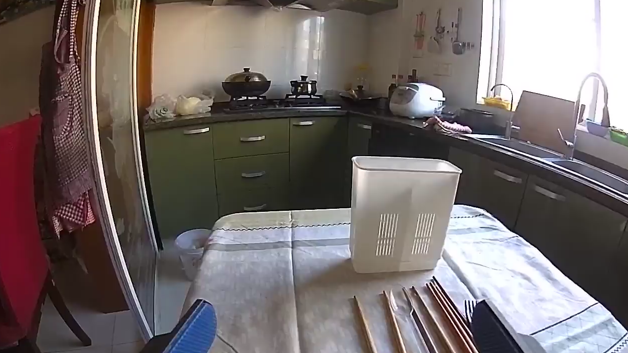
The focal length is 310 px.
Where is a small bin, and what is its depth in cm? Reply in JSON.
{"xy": [401, 200], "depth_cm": 39.3}
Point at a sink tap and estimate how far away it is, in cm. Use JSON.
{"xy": [566, 141], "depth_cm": 105.1}
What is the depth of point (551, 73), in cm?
126.4
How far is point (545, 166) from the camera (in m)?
0.864
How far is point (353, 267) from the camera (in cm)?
45.3
